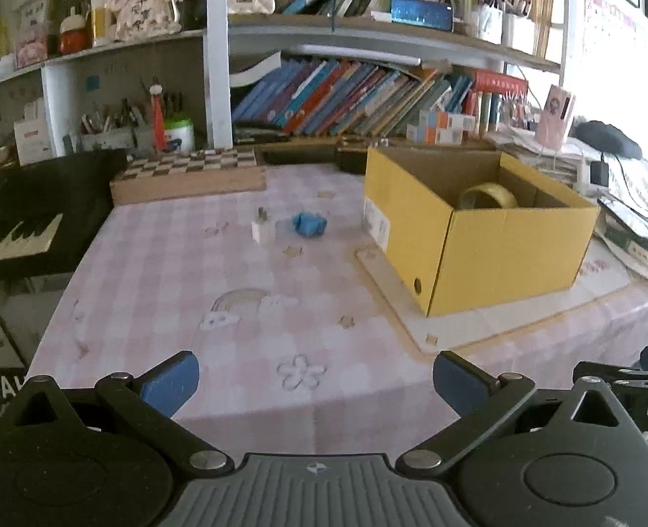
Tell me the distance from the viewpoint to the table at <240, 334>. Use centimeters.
Roughly 33.4 cm.
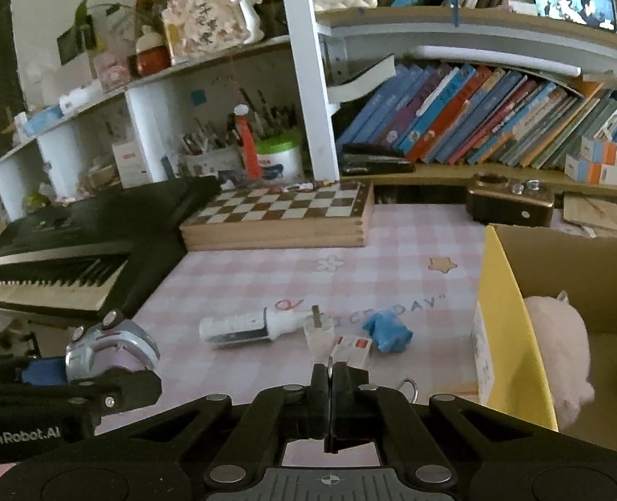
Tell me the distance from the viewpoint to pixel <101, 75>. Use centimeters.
Roughly 64.3 cm.
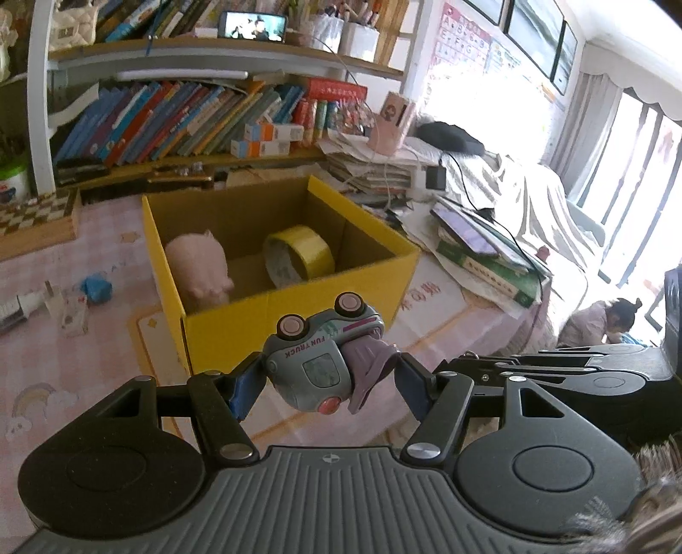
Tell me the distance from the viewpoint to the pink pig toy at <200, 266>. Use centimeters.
Roughly 31.8 cm.
